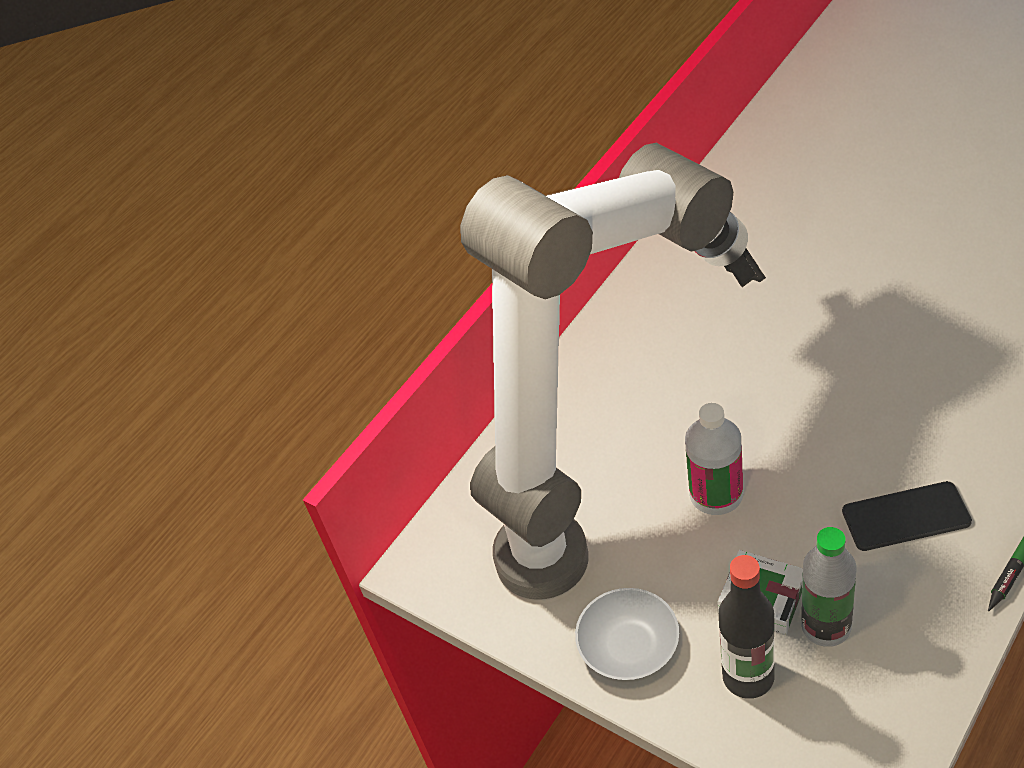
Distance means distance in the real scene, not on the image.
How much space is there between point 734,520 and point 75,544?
1.773 meters

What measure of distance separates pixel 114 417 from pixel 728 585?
6.539 feet

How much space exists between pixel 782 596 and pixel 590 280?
1.959 ft

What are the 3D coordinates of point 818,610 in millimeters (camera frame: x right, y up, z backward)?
(346, -256, -1474)

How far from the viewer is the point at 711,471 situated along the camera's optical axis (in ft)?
5.254

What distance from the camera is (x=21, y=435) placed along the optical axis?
3147mm

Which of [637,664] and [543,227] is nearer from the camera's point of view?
[543,227]

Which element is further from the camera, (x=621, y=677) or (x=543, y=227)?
(x=621, y=677)

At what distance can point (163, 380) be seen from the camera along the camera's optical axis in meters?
3.196

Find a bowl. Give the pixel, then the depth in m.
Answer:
(627, 633), 1.575 m

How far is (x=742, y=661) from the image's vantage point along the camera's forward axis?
4.715ft

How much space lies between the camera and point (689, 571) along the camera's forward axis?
63.88 inches

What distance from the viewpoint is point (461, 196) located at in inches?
136.82

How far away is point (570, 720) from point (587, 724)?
33 millimetres

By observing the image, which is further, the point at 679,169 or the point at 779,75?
the point at 779,75

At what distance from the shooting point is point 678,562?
1.633 m

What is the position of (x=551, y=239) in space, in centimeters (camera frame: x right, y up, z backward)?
(3.8, 13.9, -126.1)

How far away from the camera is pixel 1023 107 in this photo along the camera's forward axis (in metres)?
2.087
